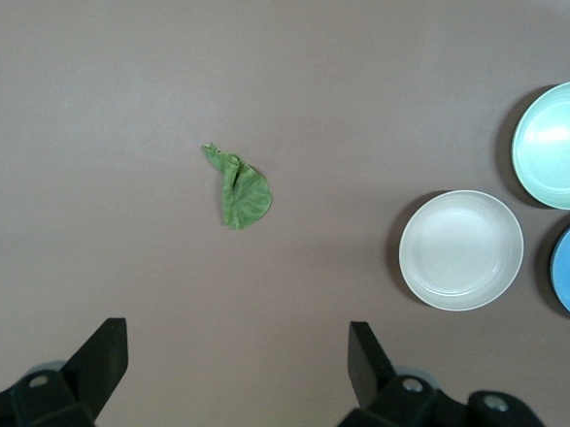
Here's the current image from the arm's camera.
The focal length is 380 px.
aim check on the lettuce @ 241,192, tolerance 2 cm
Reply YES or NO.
NO
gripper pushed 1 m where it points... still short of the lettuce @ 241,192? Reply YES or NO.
NO
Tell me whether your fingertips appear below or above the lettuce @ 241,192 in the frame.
below
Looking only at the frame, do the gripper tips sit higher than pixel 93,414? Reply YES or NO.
YES
